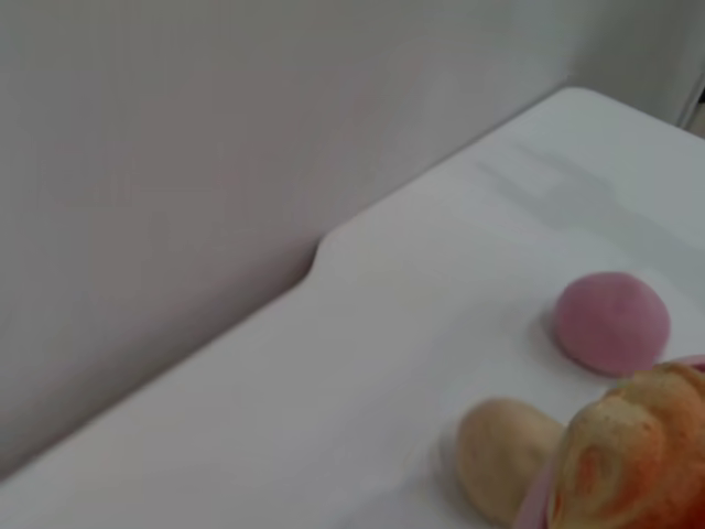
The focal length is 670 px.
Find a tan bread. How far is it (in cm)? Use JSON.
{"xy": [508, 440], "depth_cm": 31.7}
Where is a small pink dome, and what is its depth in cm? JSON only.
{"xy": [610, 319], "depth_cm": 39.2}
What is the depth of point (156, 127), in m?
0.320
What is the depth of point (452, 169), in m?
0.562
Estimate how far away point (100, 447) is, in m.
0.338
